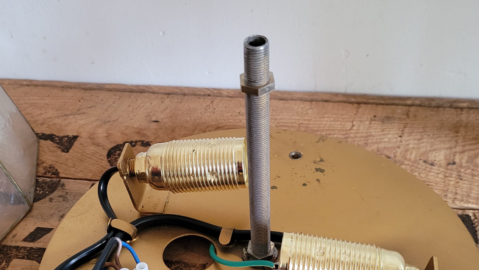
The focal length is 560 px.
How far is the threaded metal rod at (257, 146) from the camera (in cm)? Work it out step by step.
Endpoints: (257, 34), (257, 259)
Physical size ≈ 10.1 cm
Apparent size = 259 − 34 = 225 px
Distance = focal length × physical size ÷ apparent size = 560 × 10.1 ÷ 225 = 25.1 cm
